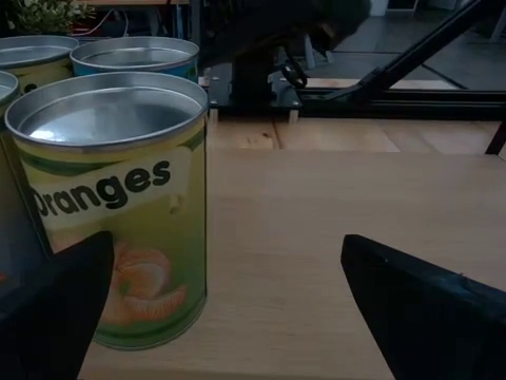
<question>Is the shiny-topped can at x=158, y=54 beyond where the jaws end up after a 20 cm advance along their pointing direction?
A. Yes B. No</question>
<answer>B. No</answer>
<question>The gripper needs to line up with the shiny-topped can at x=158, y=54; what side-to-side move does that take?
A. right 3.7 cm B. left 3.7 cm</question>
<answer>B. left 3.7 cm</answer>
